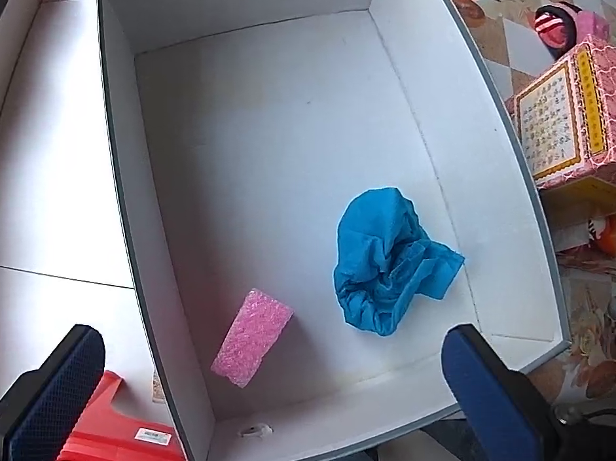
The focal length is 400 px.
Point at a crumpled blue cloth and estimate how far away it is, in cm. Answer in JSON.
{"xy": [384, 262], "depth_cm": 21.8}
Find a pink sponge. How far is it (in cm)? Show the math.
Position in the image: (251, 337)
Opposite edges: (229, 327), (269, 350)
Apparent size = sqrt((269 - 229)^2 + (350 - 327)^2) = 46 px
Actual size ≈ 2.2 cm
Depth = focal length * actual size / apparent size = 400 * 2.2 / 46 = 19.1 cm
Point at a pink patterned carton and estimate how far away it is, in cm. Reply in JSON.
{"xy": [603, 121], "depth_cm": 14.4}
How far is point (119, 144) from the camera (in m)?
0.181
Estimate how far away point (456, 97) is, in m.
0.228
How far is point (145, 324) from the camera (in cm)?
15.8
